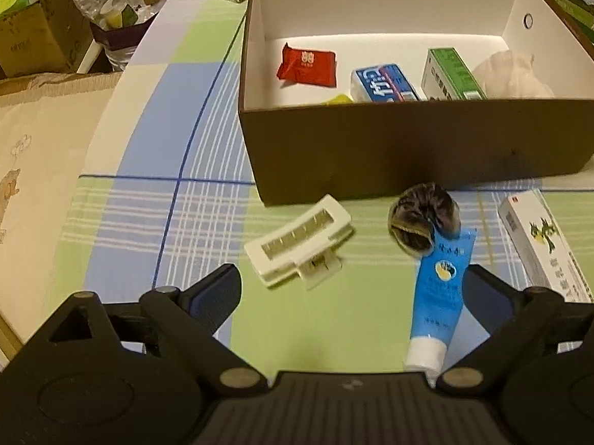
**From the camera's view, does the green carton at 451,72 sit to the right or to the left of the white hair clip?
A: right
B: left**
A

**which way does the long white carton at 546,246 need to move to get to the blue carton at 386,83? left or right?
A: right
B: left**
B

**To get to the white hair clip, must the brown box at 434,138 move right or left in the picture?
A: right
B: left**
B

**Taking the white hair clip as reference, does the blue tube lie to the right or left of it in the picture?
A: right
B: left**
A

**Moving the long white carton at 546,246 toward the red packet: is that a move to the left or to the right in this view?
A: right
B: left**
B

